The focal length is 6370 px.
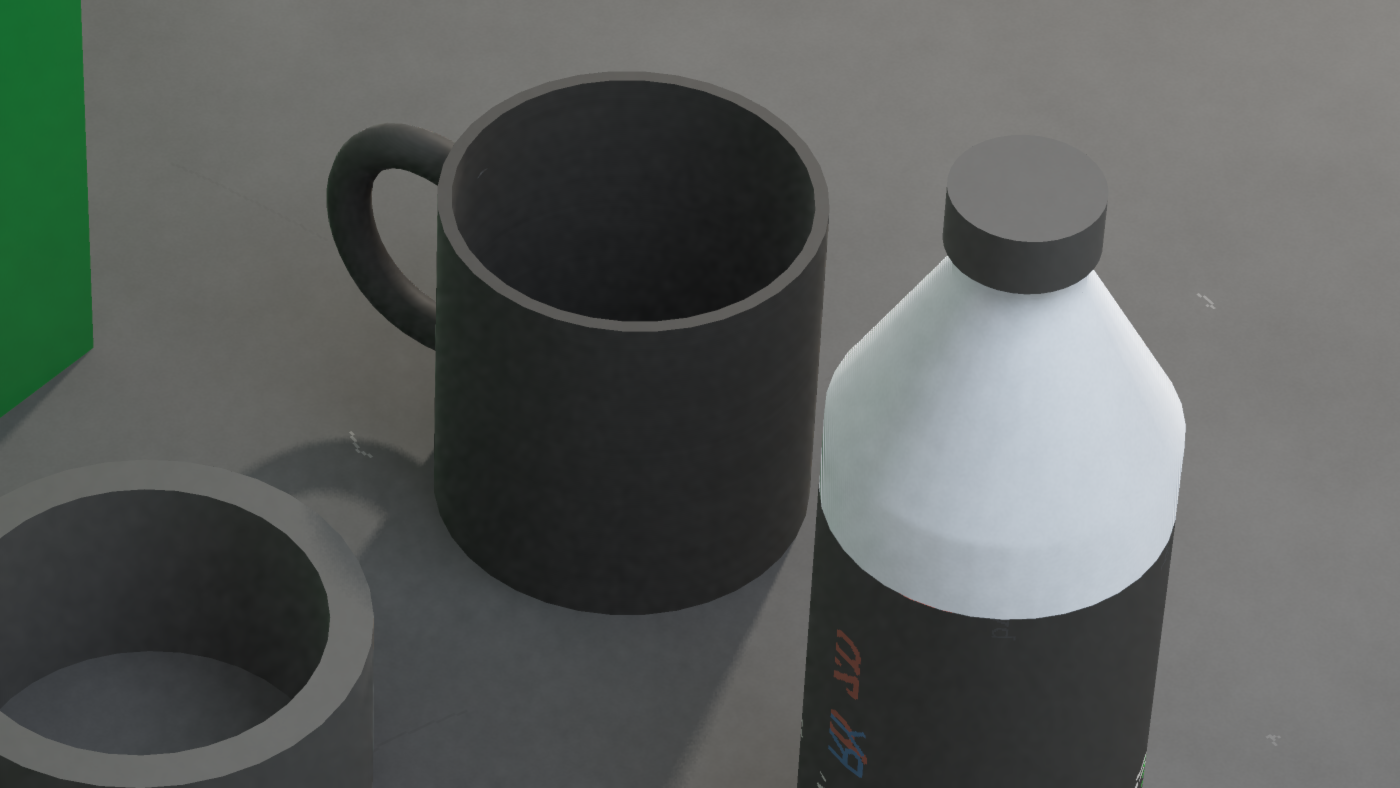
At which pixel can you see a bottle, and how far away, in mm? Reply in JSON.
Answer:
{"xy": [994, 507], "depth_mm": 1193}

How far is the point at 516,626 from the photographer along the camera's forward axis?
1.36 meters

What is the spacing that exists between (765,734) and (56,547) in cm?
15.4

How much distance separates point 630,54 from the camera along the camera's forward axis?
1.50 m

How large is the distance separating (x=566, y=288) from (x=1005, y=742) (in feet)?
0.71

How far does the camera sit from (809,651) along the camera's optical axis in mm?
1258

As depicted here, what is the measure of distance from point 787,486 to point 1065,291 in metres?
0.20

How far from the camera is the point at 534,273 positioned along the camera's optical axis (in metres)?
1.40

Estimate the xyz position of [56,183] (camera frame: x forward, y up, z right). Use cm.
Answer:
(138.0, 4.6, -13.9)

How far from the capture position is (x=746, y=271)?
1.39 m

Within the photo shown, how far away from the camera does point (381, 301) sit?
1.40 meters

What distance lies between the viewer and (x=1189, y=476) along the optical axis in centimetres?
140.7

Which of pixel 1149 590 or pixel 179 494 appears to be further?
pixel 179 494

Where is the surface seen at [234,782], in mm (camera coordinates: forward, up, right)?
(1267, -77, -93)

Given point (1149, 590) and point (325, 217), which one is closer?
point (1149, 590)

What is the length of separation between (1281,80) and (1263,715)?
0.687 feet

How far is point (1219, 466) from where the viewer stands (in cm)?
140.9

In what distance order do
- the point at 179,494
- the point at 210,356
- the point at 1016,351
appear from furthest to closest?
the point at 210,356 > the point at 179,494 > the point at 1016,351
